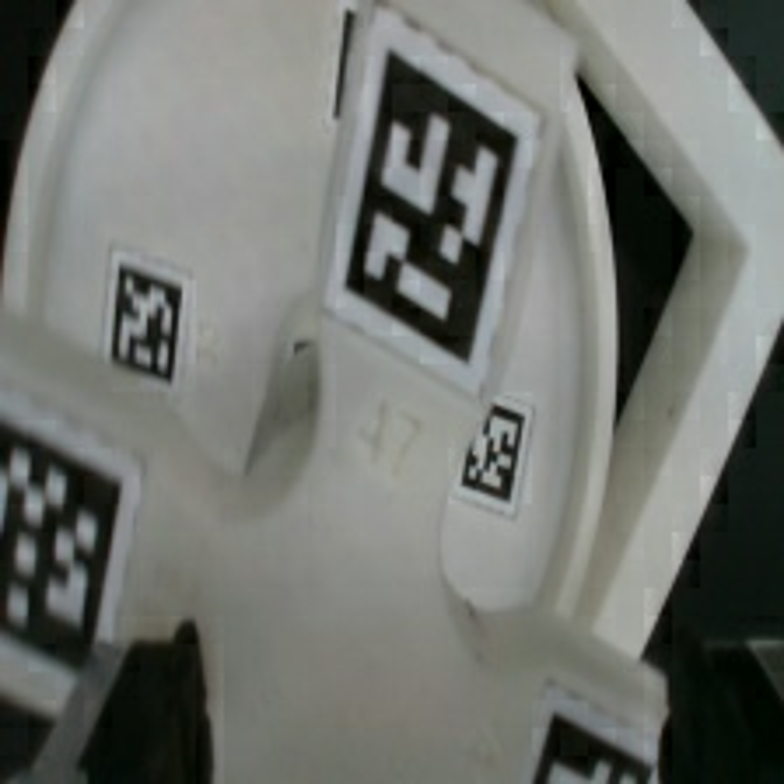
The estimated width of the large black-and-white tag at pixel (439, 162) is 2.5 centimetres.
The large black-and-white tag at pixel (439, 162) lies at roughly 7.8 centimetres from the camera.
